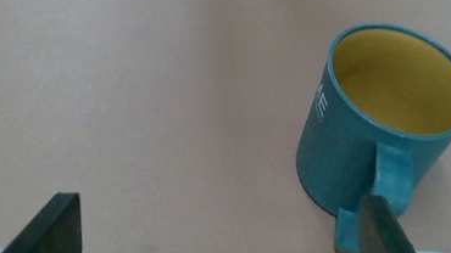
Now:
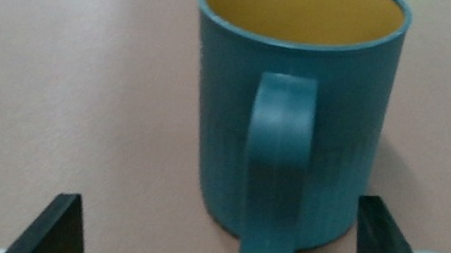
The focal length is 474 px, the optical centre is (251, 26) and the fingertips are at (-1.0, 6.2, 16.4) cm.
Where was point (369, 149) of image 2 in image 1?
[427, 173]
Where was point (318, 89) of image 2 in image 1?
[412, 155]
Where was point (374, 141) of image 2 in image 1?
[429, 168]
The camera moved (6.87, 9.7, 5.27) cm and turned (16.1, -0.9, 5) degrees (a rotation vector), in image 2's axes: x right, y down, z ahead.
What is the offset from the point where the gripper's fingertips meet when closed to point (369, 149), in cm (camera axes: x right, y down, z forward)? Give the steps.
In image 1: (427, 173)
Lens distortion: small
Without the rotation = (427, 173) rotated by (-16.1, 0.9, -5) degrees = (481, 319)
Shift in y = 319 − 149 = 170 px
Pixels from centre = 319 − 26 = 293 px
Depth = (focal length × move down − pixels from centre × move ahead) ÷ shift = (474 × 9.7 − 293 × 5.27) ÷ 170 = (4597.8 − 1544.11) ÷ 170 = 3053.69 ÷ 170 = 18.0 cm
Right of the camera = (x − centre x) × depth ÷ focal length = (369 − 251) × 18.0 ÷ 474 = 4.5 cm
Down from the camera = (y − centre y) × depth ÷ focal length = (149 − 26) × 18.0 ÷ 474 = 4.7 cm
From the fingertips = (right, down, depth) − fingertips = (4.5, 4.7, 18.0) − (-1.0, 6.2, 16.4) = (5.5, -1.5, 1.6) cm
Would the fingertips close on that exact spot? no
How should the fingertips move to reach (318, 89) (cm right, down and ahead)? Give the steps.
In image 1: (412, 155)
Lens distortion: small
Without the rotation = (412, 155) rotated by (-16.1, 0.9, -5) degrees = (459, 298)
Shift in y = 298 − 89 = 209 px
Pixels from centre = 298 − 26 = 272 px
Depth = (focal length × move down − pixels from centre × move ahead) ÷ shift = (474 × 9.7 − 272 × 5.27) ÷ 209 = (4597.8 − 1433.44) ÷ 209 = 3164.36 ÷ 209 = 15.1 cm
Right of the camera = (x − centre x) × depth ÷ focal length = (318 − 251) × 15.1 ÷ 474 = 2.1 cm
Down from the camera = (y − centre y) × depth ÷ focal length = (89 − 26) × 15.1 ÷ 474 = 2.0 cm
From the fingertips = (right, down, depth) − fingertips = (2.1, 2.0, 15.1) − (-1.0, 6.2, 16.4) = (3.1, -4.2, -1.3) cm
Would the fingertips close on that exact spot? no
